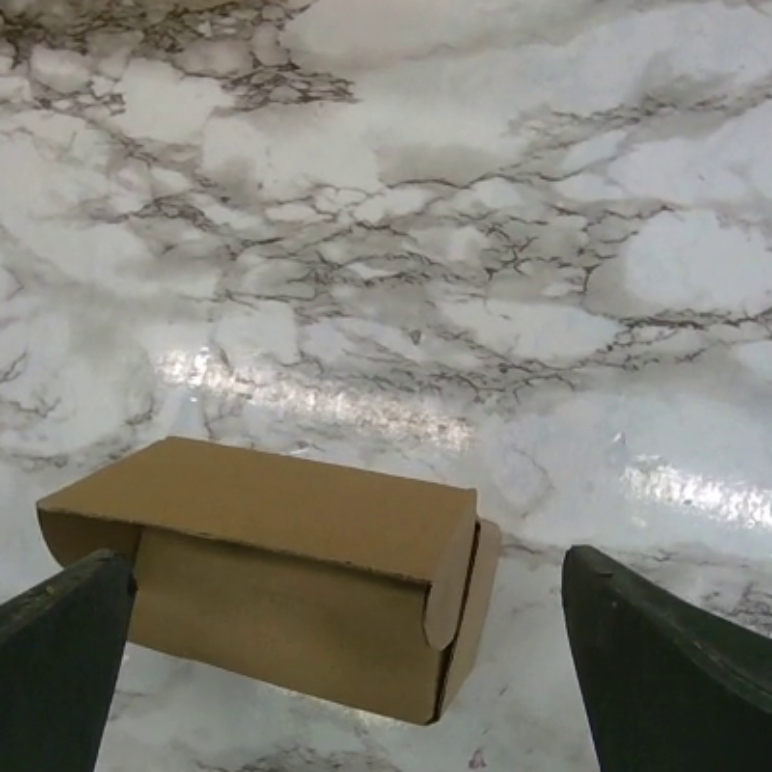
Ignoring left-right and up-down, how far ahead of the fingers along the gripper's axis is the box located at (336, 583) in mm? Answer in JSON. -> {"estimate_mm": 38}
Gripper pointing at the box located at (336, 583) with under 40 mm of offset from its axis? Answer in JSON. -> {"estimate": false}
